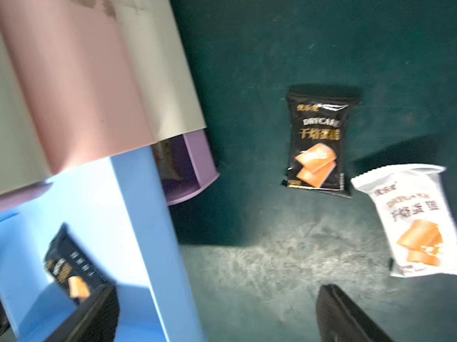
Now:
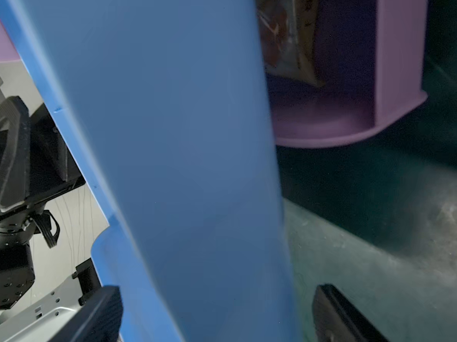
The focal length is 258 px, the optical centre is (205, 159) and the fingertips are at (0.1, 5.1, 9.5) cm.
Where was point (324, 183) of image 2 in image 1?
[192, 225]
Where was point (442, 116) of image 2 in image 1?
[229, 181]
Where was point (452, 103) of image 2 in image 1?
[230, 174]
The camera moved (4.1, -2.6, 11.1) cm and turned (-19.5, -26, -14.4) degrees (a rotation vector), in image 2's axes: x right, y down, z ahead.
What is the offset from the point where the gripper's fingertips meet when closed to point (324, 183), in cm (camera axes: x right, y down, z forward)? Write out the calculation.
In image 1: (192, 225)
Lens distortion: small, but non-square pixels can throw off triangulation
Depth by eye ~ 16.0 cm
Right of the camera = (x - centre x) * depth / focal length = (324 - 205) * 16.0 / 258 = 7.4 cm
Down from the camera = (y - centre y) * depth / focal length = (183 - 159) * 16.0 / 258 = 1.5 cm
From the fingertips = (right, down, depth) - fingertips = (7.4, 1.5, 16.0) - (0.1, 5.1, 9.5) = (7.3, -3.6, 6.5) cm
Between the fingers? no
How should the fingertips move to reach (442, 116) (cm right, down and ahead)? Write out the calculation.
In image 1: (229, 181)
Lens distortion: small
With the camera's turn undone = (229, 181) rotated by (19.5, 26, 14.4) degrees = (369, 111)
Parallax in x = 369 - 442 = -73 px
Pixels from centre = 369 - 205 = 164 px
Depth = (focal length * move right - pixels from centre * move ahead) / parallax = (258 * 4.1 - 164 * 11.1) / (-73) = (1057.8 - 1820.4) / (-73) = -762.6 / (-73) = 10.4 cm
Right of the camera = (x - centre x) * depth / focal length = (442 - 205) * 10.4 / 258 = 9.6 cm
Down from the camera = (y - centre y) * depth / focal length = (116 - 159) * 10.4 / 258 = -1.7 cm
From the fingertips = (right, down, depth) - fingertips = (9.6, -1.7, 10.4) - (0.1, 5.1, 9.5) = (9.5, -6.8, 0.9) cm
Between the fingers? no
